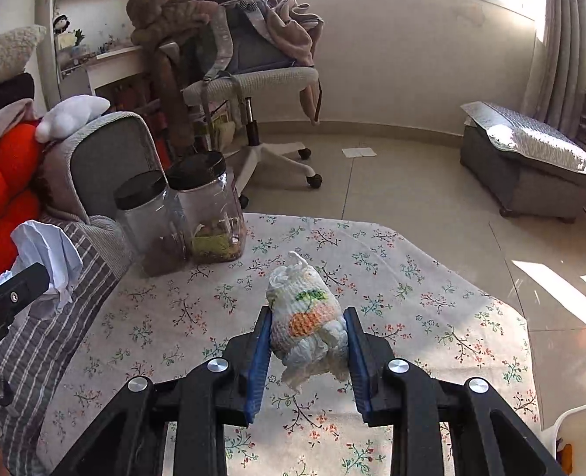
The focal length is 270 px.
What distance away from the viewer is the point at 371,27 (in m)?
1.152

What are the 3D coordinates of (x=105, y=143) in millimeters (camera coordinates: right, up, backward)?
(-338, 171, -375)

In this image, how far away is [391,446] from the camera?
0.192 m

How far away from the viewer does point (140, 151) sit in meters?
0.472

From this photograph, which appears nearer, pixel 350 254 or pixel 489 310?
pixel 489 310

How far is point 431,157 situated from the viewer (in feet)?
4.262

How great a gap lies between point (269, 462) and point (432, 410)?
240 millimetres

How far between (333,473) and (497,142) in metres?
1.051

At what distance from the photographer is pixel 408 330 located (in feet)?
0.985

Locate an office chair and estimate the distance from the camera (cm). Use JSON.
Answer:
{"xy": [262, 82], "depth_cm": 75.9}

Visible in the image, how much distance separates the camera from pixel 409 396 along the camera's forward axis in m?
0.059

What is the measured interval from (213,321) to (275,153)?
3.031 feet

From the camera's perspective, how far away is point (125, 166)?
0.440 metres

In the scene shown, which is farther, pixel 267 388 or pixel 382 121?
pixel 382 121

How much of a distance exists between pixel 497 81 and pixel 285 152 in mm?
1384

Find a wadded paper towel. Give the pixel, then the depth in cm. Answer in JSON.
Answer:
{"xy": [306, 327], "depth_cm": 10.3}

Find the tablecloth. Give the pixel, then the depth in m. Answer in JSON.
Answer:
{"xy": [419, 305], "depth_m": 0.336}

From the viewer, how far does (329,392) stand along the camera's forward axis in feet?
0.838

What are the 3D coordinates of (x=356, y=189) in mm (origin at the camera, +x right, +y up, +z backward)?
(259, 203, -1083)
